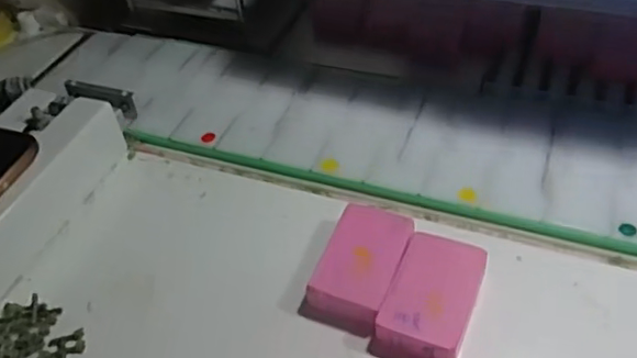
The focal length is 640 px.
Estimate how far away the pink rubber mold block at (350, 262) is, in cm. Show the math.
Edges: (382, 209), (334, 326)
Real size ≈ 7.3 cm
Apparent size = √((382 - 334)² + (326 - 209)²) = 126 px
Depth = focal length · real size / apparent size = 640 · 7.3 / 126 = 37.1 cm
